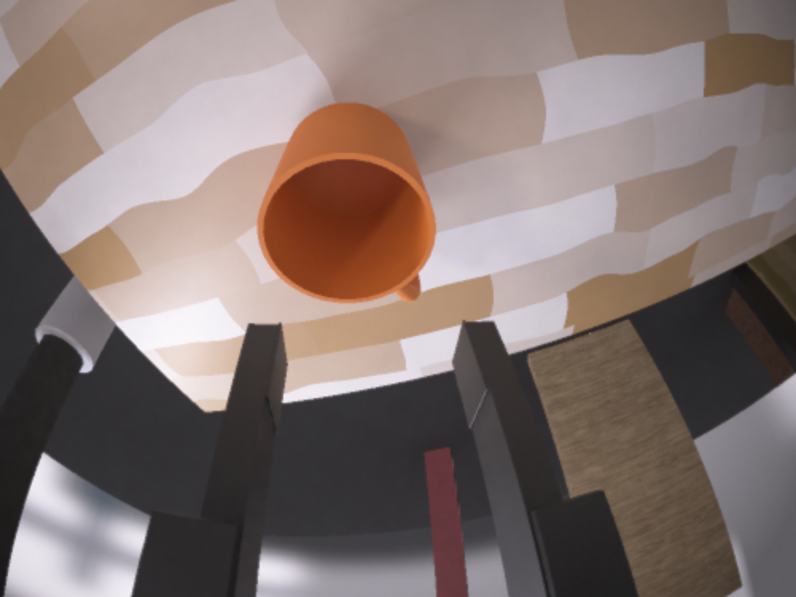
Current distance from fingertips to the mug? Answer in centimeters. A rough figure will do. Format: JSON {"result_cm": 15}
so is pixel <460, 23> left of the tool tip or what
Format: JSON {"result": false}
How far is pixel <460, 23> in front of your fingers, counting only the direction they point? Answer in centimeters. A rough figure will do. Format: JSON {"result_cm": 15}
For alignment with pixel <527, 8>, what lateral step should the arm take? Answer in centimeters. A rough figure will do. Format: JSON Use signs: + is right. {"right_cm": 11}
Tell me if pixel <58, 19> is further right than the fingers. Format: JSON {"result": false}
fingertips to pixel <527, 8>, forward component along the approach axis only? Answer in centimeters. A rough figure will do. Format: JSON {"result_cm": 14}
